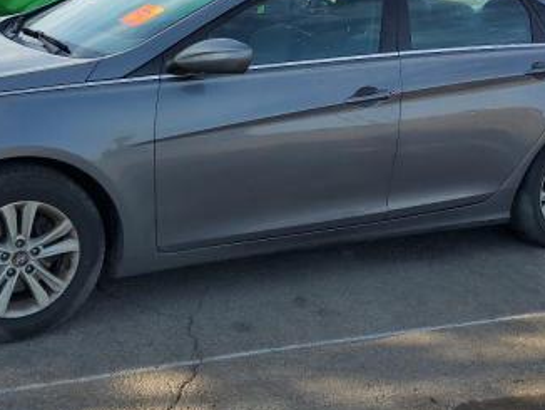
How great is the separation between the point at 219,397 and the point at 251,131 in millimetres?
1169

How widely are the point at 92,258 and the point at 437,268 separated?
1.94m

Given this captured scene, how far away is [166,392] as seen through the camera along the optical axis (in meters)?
3.27

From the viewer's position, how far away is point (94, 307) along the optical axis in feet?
12.7

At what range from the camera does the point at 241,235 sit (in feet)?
12.8

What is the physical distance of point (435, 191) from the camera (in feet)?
14.5

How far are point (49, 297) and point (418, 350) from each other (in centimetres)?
157

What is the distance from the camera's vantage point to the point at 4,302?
3.42m

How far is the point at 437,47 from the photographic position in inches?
173

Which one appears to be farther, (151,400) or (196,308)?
(196,308)

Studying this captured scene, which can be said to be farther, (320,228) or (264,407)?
(320,228)

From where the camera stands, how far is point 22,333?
3492 mm

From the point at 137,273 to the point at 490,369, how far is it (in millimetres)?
1523

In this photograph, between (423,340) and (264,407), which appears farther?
(423,340)

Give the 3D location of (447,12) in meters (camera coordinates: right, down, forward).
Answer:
(0.90, -0.99, 4.48)

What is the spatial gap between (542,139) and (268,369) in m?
2.14

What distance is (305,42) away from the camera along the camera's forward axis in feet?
13.2

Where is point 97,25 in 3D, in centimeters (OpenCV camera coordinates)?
(-84, -86, 407)

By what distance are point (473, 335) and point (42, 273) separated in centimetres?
190

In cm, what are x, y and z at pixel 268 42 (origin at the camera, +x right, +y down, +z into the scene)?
(-2, -74, 393)

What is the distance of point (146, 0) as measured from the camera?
416 centimetres
